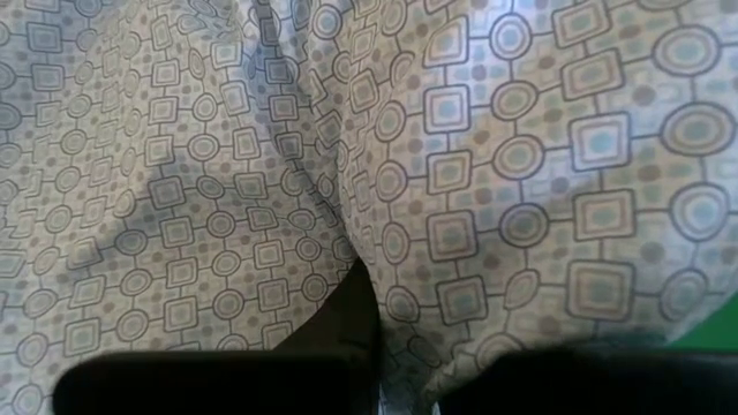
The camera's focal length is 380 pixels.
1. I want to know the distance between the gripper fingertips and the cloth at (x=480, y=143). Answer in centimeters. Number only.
5.2
